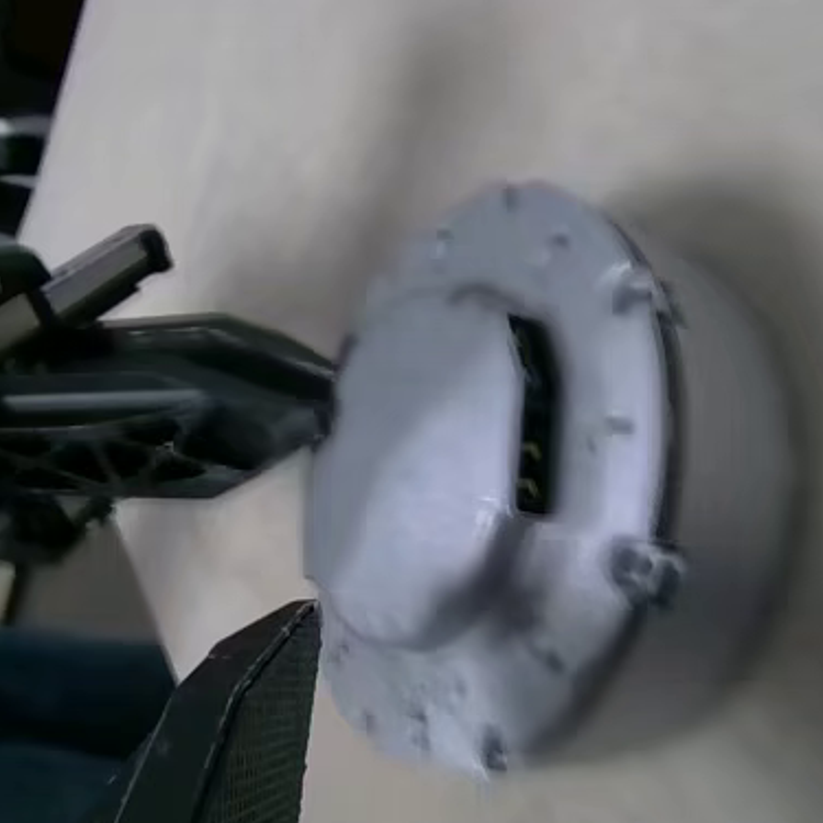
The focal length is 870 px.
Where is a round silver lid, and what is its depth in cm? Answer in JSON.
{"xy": [490, 470], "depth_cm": 10.6}
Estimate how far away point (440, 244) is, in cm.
13.5
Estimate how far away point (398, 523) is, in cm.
11.9
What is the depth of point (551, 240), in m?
0.114
